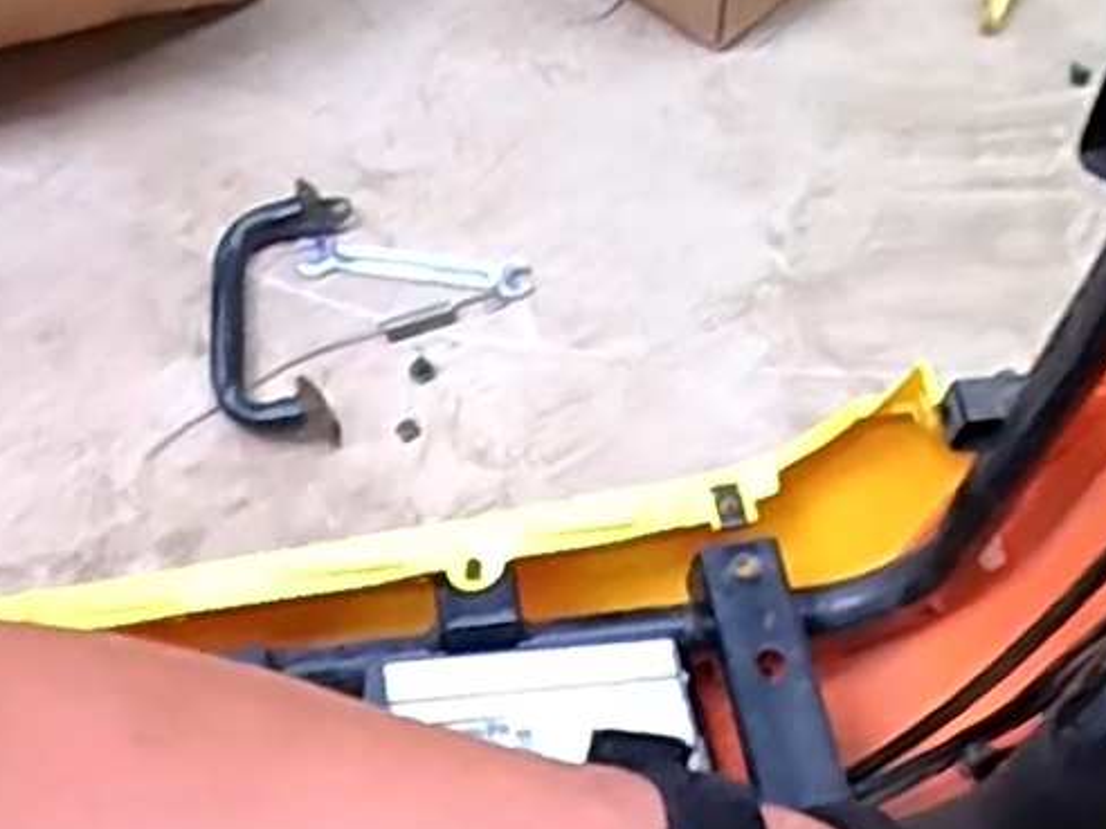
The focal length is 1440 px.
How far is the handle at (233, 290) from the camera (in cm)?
78.6
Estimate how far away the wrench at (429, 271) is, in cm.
80.9
